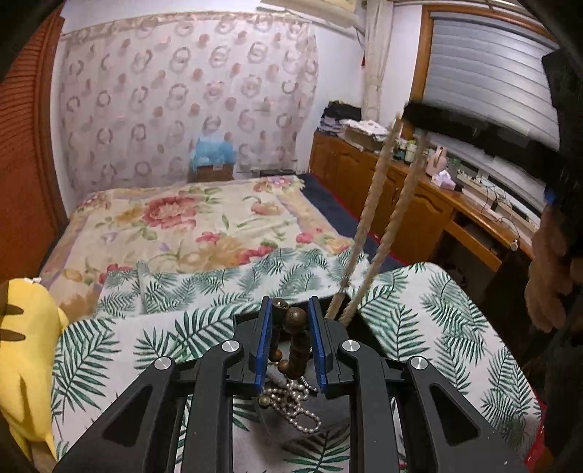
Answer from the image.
For this photo, is the spot at pixel (x=212, y=91) or the spot at pixel (x=428, y=240) closer to the camera? Tell me briefly.
the spot at pixel (x=428, y=240)

What's the straight distance from the spot at pixel (x=325, y=358) over to the spot at pixel (x=428, y=240)? In m, please. A rough figure will do. Tell me briefly.
~1.4 m

Can you tell me whether the spot at pixel (x=228, y=231) or the spot at pixel (x=124, y=106) is closer to the camera? Tell me briefly.
The spot at pixel (x=228, y=231).

Tell me how far into the scene the spot at pixel (x=192, y=169) sits, measured from the camera. In m, please. A rough figure will do. Tell me briefly.
Somewhere near 1.7 m.

I want to know how far the spot at pixel (x=250, y=124) is from the camera. In m, please. A rough figure will do. Tell me briefly.
Roughly 1.7 m.

